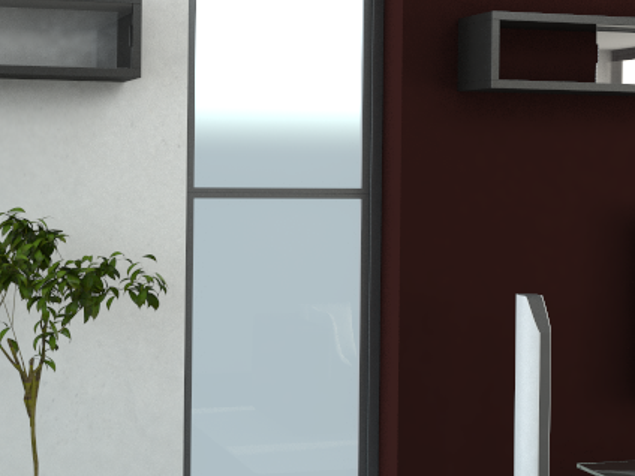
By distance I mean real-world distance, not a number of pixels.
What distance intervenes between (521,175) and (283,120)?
1030mm

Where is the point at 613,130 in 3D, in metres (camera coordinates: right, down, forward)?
(1.27, -0.46, 5.76)

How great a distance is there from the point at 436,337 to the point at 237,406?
87 cm

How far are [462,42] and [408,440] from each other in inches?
64.9

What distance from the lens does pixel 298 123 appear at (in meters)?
5.51

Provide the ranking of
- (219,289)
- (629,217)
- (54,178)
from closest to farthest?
(54,178)
(219,289)
(629,217)

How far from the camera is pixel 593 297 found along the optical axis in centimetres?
577

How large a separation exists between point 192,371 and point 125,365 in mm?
394

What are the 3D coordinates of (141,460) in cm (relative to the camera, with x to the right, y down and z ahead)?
(-68, 86, 515)

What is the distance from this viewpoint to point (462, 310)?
18.3 ft

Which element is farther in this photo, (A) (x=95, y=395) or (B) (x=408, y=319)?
(B) (x=408, y=319)

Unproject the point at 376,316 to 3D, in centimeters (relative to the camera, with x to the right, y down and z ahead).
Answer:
(25, 33, 567)

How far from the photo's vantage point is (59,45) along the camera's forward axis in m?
4.65

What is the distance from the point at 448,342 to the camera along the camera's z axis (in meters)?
5.56

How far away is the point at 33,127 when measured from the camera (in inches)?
194

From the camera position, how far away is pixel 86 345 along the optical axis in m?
5.06

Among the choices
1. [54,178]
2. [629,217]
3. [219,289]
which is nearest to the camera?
[54,178]

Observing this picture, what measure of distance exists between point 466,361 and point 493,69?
1.23 metres

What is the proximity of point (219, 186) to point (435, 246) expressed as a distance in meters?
0.92

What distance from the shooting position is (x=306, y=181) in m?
5.54

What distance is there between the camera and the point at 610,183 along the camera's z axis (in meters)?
5.77
